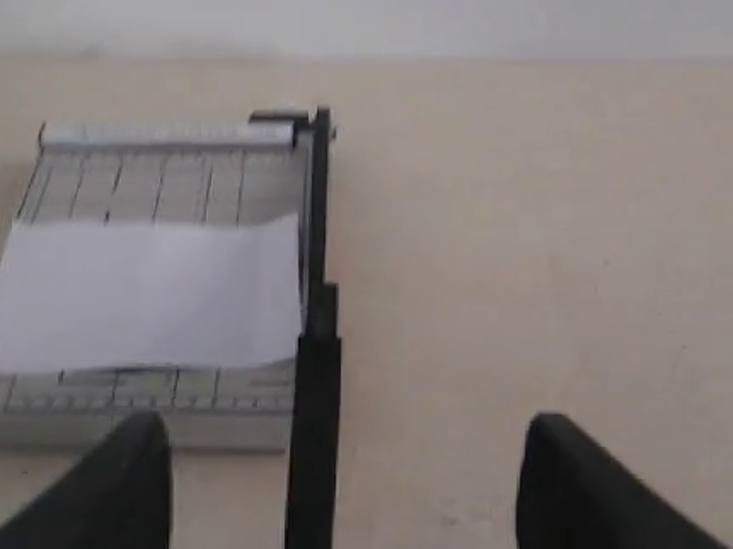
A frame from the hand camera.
Question: What is the separation between the fingertips and the white paper at (x=87, y=295) (cm)?
Answer: ~36.6 cm

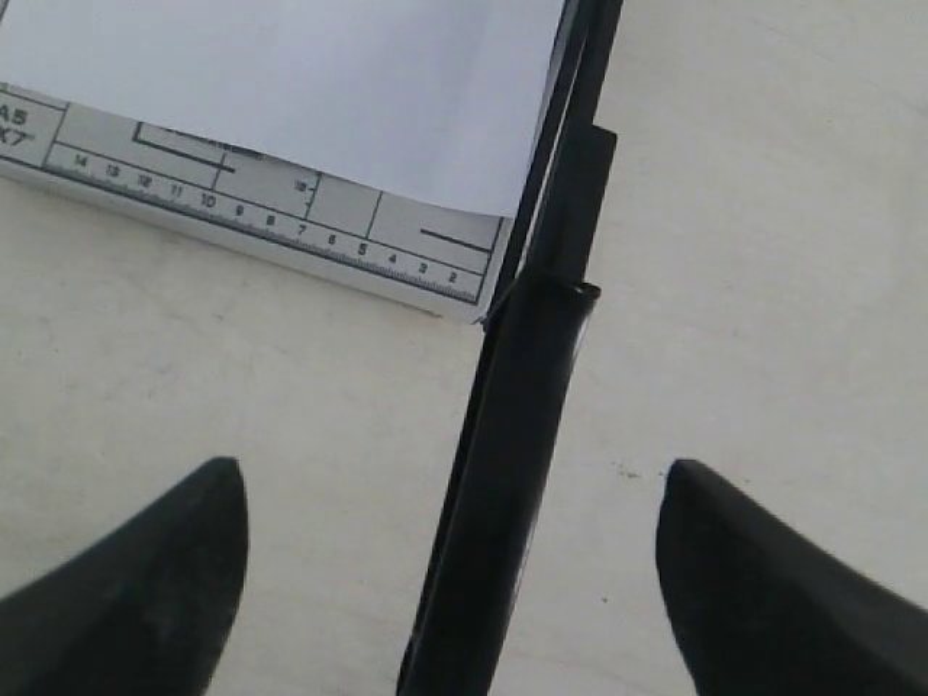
Question: What is the separation between the fingertips and the paper at (x=403, y=97) (cm)?
Answer: ~15.5 cm

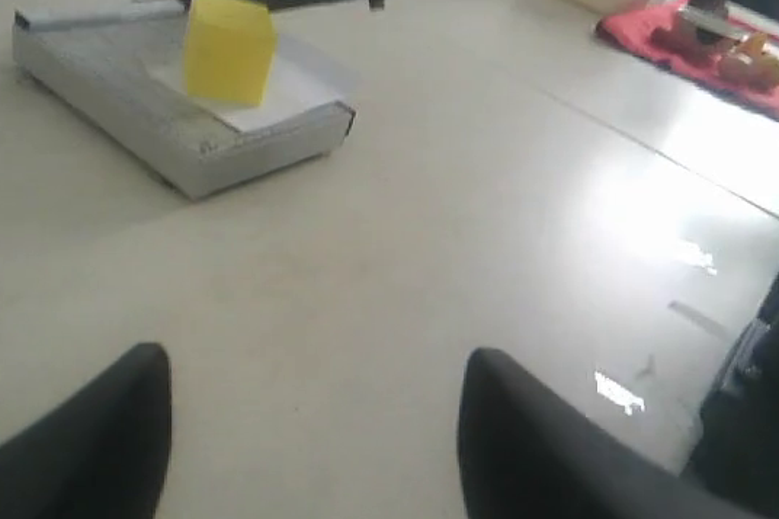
Question: What is the separation between the fingertips and the yellow cube at (x=231, y=39) (cm)?
Answer: ~44.4 cm

